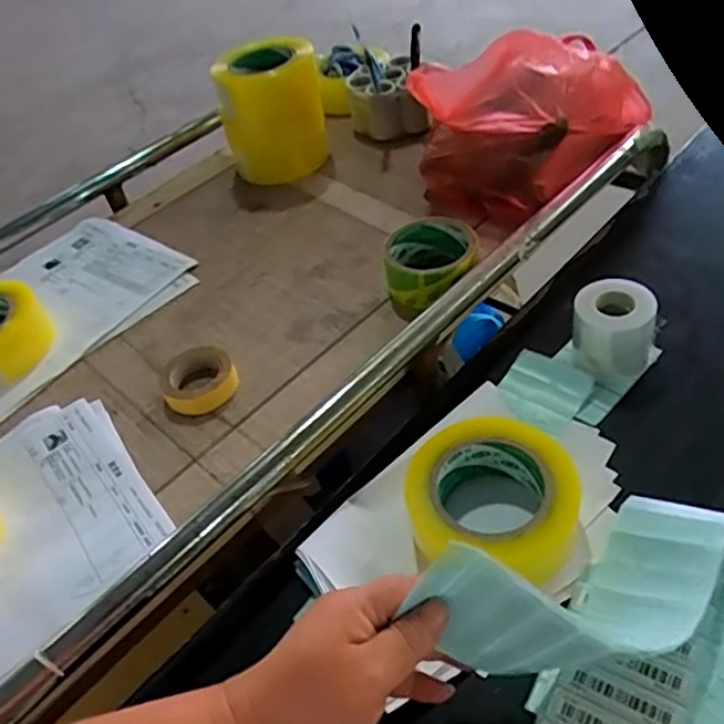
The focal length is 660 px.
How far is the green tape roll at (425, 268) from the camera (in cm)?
67.4
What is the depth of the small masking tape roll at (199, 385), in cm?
62.8
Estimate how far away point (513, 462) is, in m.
0.468
